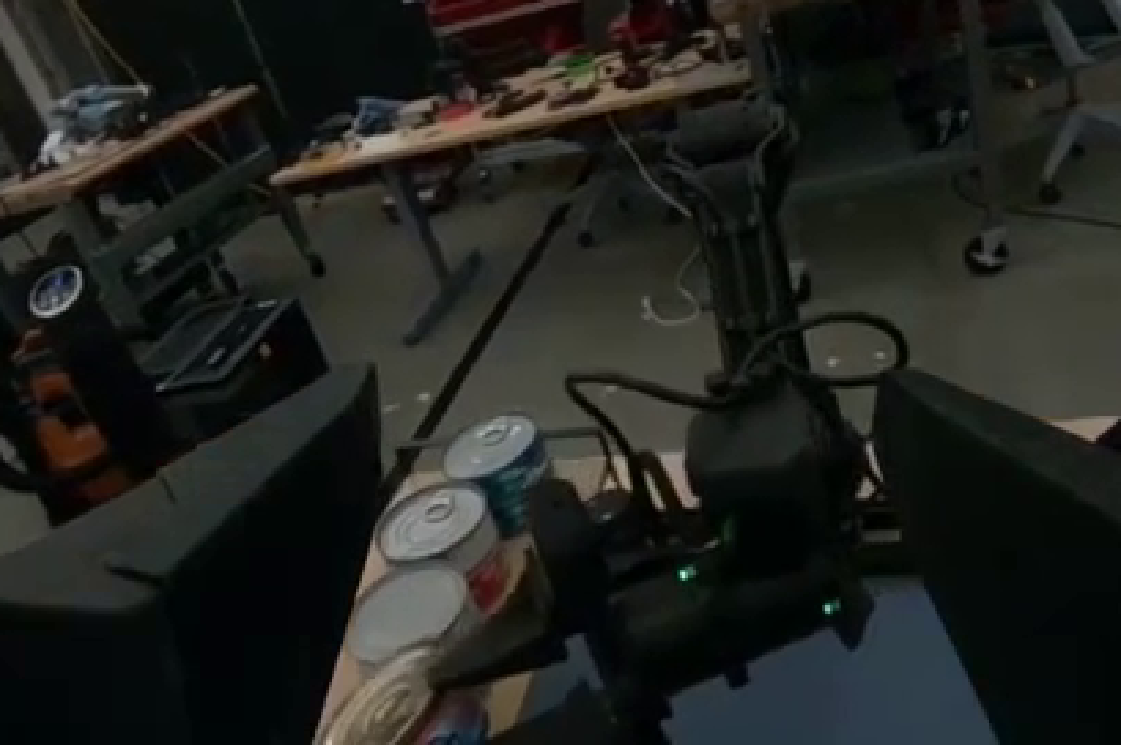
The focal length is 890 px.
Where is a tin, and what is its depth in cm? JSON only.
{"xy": [437, 527], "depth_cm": 63.7}
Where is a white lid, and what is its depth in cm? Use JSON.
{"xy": [415, 603], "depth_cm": 57.0}
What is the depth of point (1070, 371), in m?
2.207
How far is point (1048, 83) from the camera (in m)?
3.635
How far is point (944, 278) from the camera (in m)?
2.758
